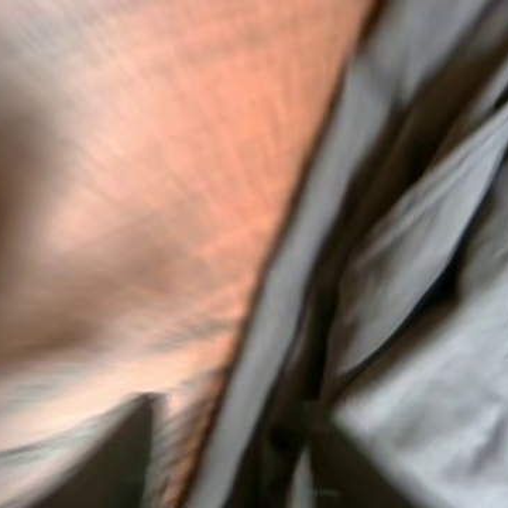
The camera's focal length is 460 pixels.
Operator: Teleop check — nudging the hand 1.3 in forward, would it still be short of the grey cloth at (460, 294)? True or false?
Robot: True
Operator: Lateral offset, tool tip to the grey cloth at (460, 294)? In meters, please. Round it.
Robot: Right: 0.07 m
